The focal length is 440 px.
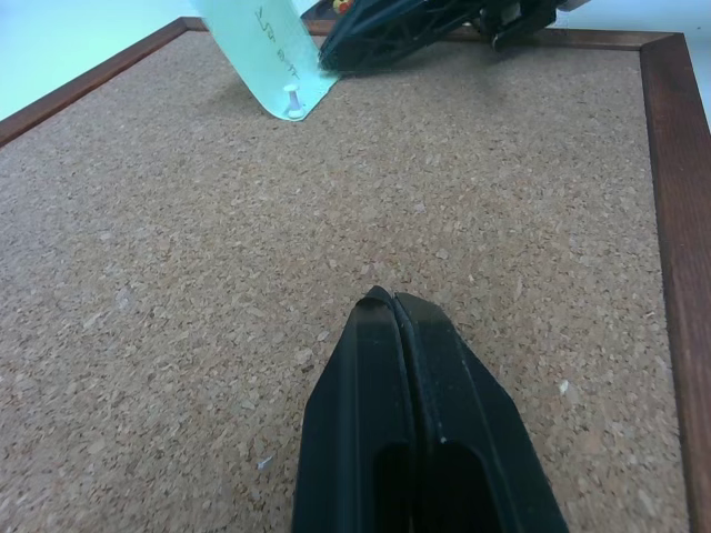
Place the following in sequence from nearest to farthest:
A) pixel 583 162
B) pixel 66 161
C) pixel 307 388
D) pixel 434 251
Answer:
pixel 307 388
pixel 434 251
pixel 583 162
pixel 66 161

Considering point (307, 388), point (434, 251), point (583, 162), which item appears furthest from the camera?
point (583, 162)

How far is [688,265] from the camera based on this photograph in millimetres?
112

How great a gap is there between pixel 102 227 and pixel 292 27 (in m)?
0.126

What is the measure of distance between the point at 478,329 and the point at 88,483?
91 mm

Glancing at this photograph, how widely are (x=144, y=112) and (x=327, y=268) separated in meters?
0.142

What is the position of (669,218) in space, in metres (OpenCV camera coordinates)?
(0.089, -0.015, 0.124)

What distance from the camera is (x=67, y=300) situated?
125 millimetres

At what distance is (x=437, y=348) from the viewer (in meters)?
0.077

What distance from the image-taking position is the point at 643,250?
0.118 meters

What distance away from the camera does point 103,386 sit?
0.342ft

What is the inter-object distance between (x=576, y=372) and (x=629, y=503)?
26 mm

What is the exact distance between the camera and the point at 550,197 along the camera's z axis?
0.136m

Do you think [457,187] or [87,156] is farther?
[87,156]

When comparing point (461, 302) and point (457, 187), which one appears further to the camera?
point (457, 187)

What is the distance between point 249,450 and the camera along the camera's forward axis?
9.1cm

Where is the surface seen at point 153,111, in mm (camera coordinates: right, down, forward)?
(-95, -75, 204)

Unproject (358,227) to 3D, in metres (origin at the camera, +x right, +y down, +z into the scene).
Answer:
(0.000, -0.013, 0.135)

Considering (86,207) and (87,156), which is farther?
(87,156)

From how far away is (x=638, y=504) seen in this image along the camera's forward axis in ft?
0.256

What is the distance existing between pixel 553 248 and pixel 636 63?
12.9cm

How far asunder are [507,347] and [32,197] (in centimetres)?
17.5

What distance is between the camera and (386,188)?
0.147 meters
